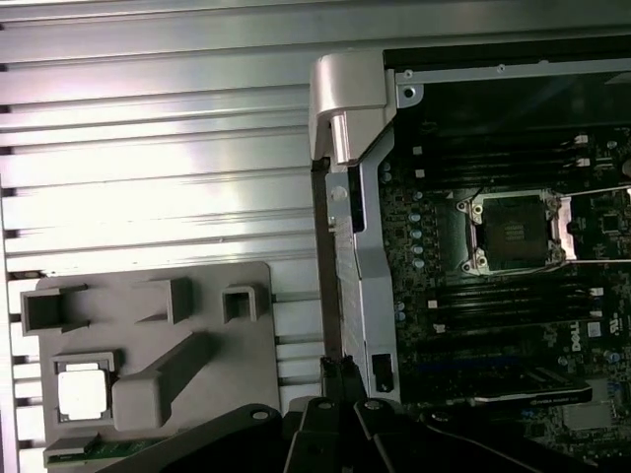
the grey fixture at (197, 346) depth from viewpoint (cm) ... 33.3
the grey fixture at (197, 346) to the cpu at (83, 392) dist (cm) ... 11.5
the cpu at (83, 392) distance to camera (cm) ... 34.3
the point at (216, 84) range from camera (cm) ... 36.8
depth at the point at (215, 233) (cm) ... 36.7
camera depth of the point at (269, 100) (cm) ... 36.9
